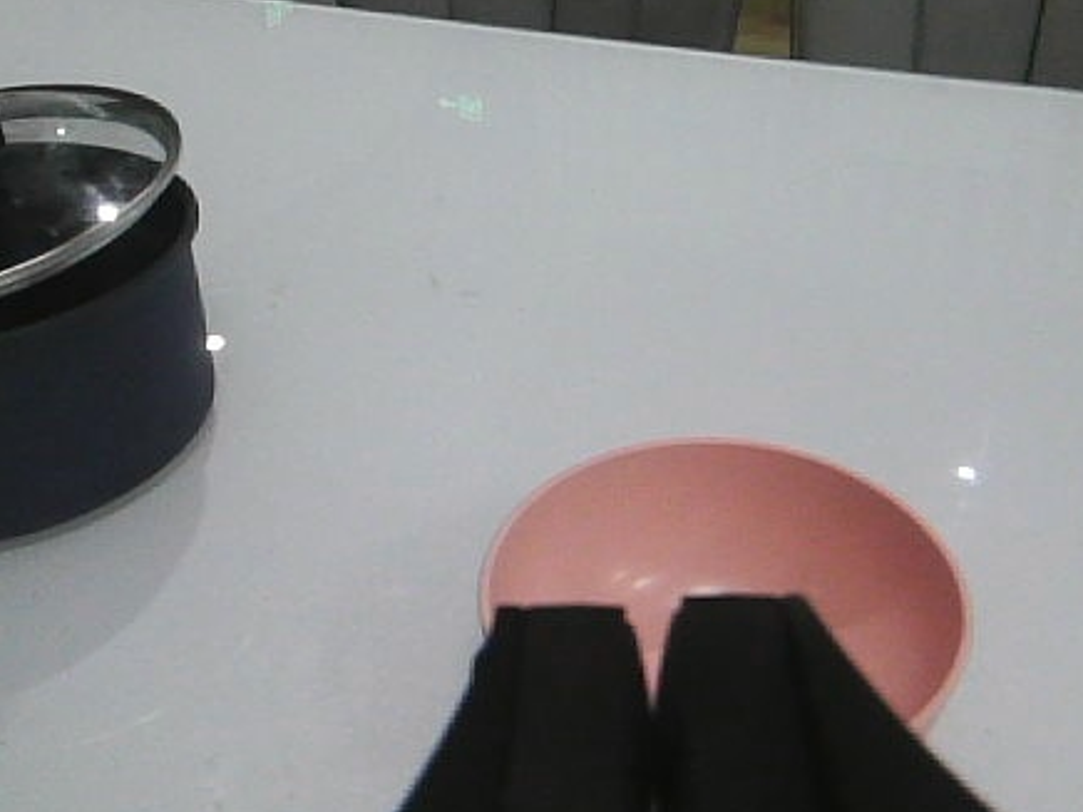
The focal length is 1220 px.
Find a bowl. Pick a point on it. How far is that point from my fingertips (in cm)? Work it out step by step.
Where the fingertips would meet: at (654, 694), depth: about 11.7 cm
Bowl: at (649, 525), depth: about 39.5 cm
Ahead = object depth - fingertip depth = 39.5 - 11.7 = 27.8 cm
Right of the fingertips: about 0.5 cm
Down from the fingertips: about 2.2 cm
Distance = sqrt(ahead^2 + right^2 + down^2) = sqrt(27.8^2 + 0.5^2 + 2.2^2) = 27.9 cm
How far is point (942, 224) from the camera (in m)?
0.67
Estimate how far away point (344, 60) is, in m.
0.87
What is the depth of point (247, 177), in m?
0.70
